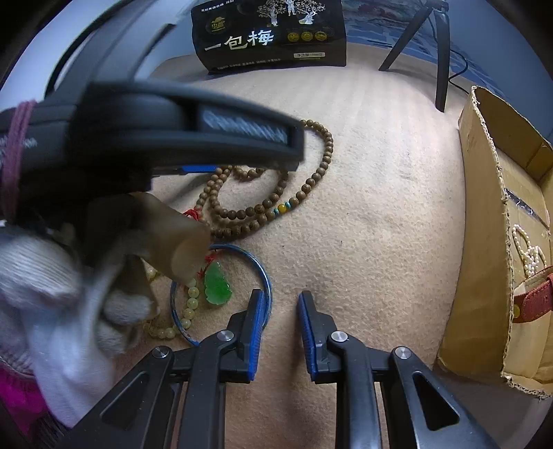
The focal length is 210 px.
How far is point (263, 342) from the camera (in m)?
0.117
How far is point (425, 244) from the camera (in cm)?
11.9
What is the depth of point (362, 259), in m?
0.125
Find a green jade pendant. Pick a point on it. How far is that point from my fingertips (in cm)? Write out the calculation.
Where the fingertips would meet: pixel (280, 298), depth ≈ 12.9 cm
Green jade pendant: pixel (217, 289), depth ≈ 13.1 cm
Forward = object depth − fingertip depth = 13.1 − 12.9 = 0.2 cm
Right of the fingertips ≈ -4.0 cm
Down from the fingertips ≈ -0.5 cm
Distance = √(forward² + right² + down²) = √(0.2² + (-4.0)² + (-0.5)²) = 4.0 cm
